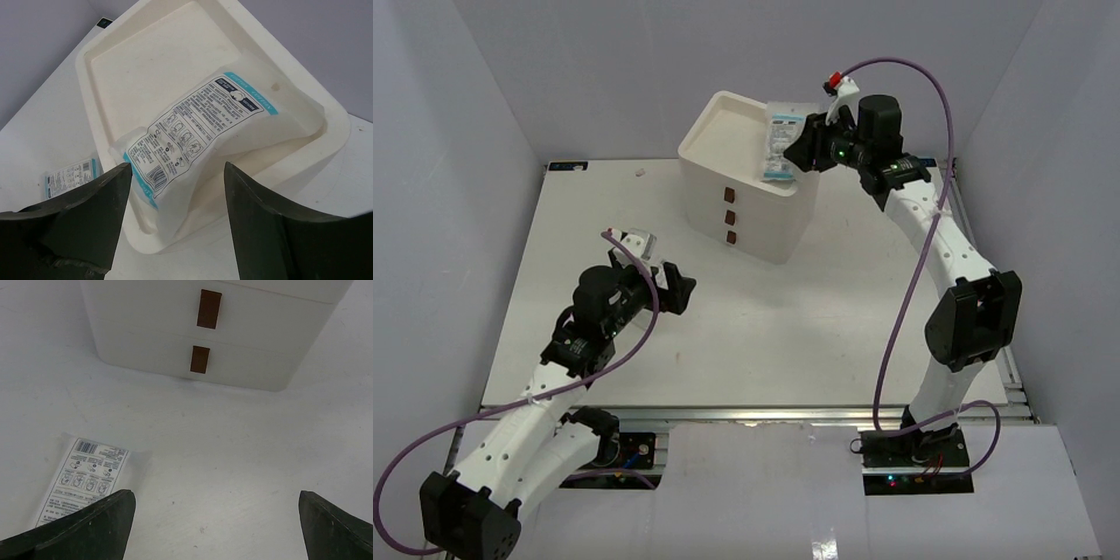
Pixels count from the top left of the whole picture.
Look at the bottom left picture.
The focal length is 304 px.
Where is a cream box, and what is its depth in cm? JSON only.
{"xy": [217, 345], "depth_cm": 35.8}
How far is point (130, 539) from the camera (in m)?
0.323
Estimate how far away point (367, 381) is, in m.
0.486
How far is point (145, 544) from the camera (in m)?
0.323
